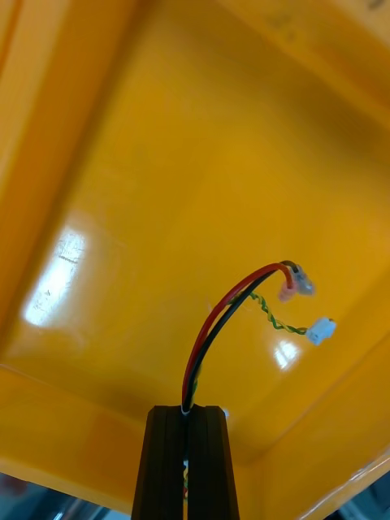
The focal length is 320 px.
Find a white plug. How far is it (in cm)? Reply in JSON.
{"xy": [321, 329], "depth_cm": 24.9}
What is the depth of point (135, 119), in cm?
19.2
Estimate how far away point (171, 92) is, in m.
0.186
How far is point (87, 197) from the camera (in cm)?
21.1
